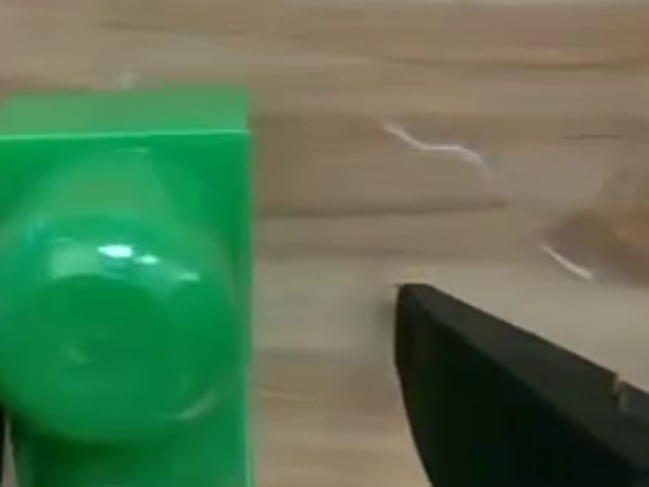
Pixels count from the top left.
The photo places the surface at <505, 211> at a depth of 0.115 metres.
The actual distance between the green block at <116, 348> and the surface at <427, 409> is close to 0.042 metres.
From where the picture was taken, the surface at <221, 101> is about 0.096 metres away.
The z-distance from the camera to the green block at <116, 348> is 0.073 metres.
The surface at <427, 409> appears at a camera distance of 0.100 metres.
Measured from the camera, the closer of the surface at <194, 233> and the surface at <395, 55> is the surface at <194, 233>.
The straight-line distance between the surface at <385, 140> and the surface at <395, 55> is 0.012 metres.
